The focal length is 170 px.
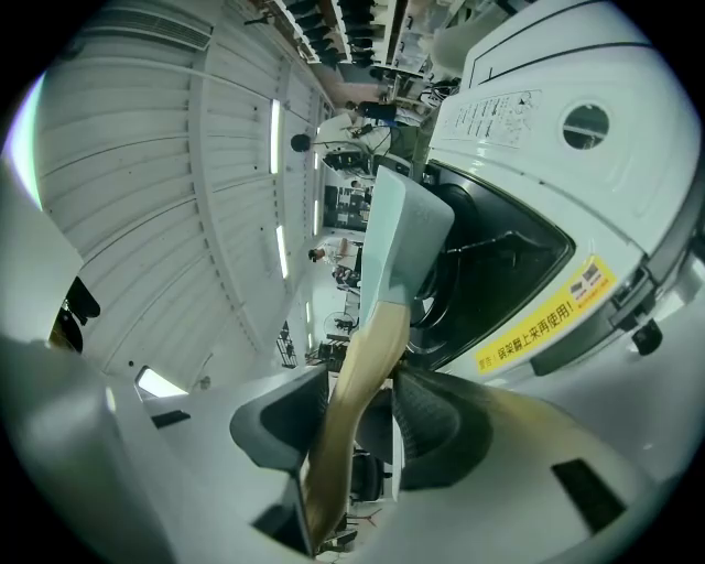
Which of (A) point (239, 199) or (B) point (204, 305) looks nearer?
(B) point (204, 305)

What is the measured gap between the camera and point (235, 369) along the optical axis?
105.95 inches

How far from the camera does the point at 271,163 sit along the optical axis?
2.292 m

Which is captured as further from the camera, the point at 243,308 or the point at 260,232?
the point at 260,232

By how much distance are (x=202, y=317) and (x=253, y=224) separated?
1980 mm

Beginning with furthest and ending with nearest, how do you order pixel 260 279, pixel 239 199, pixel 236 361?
pixel 260 279, pixel 236 361, pixel 239 199

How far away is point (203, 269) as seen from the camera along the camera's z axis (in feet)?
6.014

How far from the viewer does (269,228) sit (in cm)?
350.0

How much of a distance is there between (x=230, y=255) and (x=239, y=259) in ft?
0.852

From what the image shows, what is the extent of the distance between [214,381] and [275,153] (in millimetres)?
4034

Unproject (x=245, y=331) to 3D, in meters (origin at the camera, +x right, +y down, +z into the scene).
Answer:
(-2.310, 0.986, 3.056)

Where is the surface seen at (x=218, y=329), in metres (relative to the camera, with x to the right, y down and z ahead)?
(-2.266, 0.760, 2.251)

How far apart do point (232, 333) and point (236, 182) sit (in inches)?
105.21

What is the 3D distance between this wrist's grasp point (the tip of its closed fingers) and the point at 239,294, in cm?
310.5

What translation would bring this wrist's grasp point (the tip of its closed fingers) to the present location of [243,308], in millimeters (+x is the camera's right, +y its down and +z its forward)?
(-2015, 397, 2578)

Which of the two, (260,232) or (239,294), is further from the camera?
(260,232)

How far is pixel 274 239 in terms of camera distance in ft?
12.683

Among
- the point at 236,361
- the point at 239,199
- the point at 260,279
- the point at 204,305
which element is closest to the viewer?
the point at 204,305

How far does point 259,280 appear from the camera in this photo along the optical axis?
3.465m

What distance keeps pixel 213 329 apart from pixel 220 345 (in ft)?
1.240

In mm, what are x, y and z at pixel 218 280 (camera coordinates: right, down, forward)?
(-2141, -65, 2177)

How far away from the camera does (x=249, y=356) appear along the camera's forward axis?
3.246 meters

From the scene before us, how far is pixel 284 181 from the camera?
10.855ft

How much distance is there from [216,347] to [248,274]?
1.503 m

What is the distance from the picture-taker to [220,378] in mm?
2247

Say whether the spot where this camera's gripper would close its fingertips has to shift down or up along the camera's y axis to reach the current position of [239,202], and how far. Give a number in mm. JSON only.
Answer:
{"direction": "up", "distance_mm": 1462}
